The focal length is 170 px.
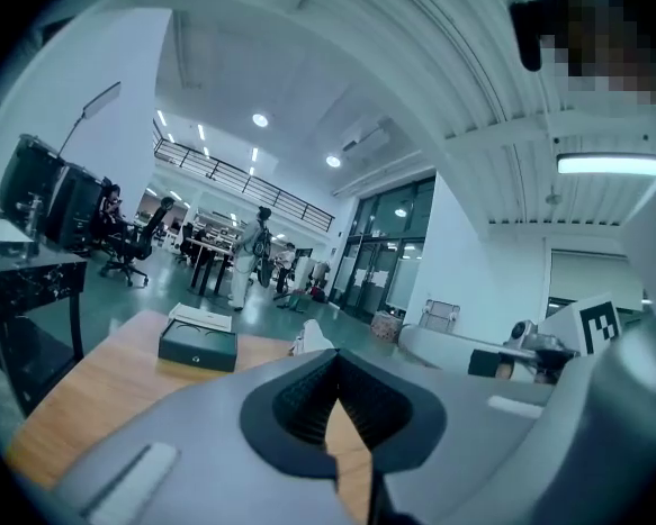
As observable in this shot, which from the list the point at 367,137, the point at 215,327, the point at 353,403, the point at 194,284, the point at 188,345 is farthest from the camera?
the point at 367,137

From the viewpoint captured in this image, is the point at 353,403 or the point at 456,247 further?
the point at 456,247

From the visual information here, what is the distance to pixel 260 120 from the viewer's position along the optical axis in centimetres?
377.9

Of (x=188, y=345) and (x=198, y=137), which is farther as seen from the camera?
(x=198, y=137)

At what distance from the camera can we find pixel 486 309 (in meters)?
1.886

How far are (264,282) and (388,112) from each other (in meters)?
2.492

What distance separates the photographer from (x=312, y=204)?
19.434ft

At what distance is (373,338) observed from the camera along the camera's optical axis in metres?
3.037

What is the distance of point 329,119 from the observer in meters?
3.540

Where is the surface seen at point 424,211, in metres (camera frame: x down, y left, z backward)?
(-1.242, -2.336, -3.675)

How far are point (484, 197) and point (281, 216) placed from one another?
5.306 m

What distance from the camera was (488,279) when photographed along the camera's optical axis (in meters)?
1.993

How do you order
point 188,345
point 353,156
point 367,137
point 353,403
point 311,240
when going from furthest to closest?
1. point 311,240
2. point 353,156
3. point 367,137
4. point 188,345
5. point 353,403

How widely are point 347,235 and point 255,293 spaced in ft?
11.671

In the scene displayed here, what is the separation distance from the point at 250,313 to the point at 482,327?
11.187 feet

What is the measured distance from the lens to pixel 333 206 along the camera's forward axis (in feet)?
20.513

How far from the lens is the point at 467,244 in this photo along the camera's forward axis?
2.425m

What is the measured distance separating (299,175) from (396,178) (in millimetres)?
3281

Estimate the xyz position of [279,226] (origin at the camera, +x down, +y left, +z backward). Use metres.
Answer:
(-1.228, 1.650, -5.620)

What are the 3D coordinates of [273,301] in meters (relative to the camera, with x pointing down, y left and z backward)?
(0.819, 1.129, -3.409)

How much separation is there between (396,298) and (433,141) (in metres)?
3.252

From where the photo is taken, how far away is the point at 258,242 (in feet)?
7.439

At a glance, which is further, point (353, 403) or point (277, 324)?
point (277, 324)
